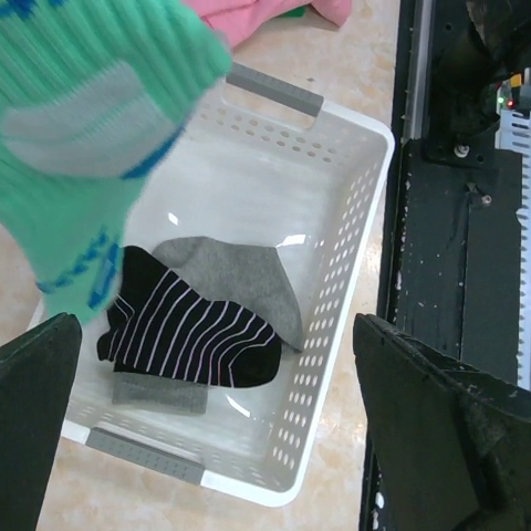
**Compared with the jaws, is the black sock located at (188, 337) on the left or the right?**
Left, as far as I can tell.

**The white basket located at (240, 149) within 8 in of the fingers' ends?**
no

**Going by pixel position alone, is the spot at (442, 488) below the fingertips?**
Yes.

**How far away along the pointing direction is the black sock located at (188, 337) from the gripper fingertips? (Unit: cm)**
12.1 cm.

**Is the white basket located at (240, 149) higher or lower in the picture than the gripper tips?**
In the picture, the white basket located at (240, 149) appears higher than the gripper tips.

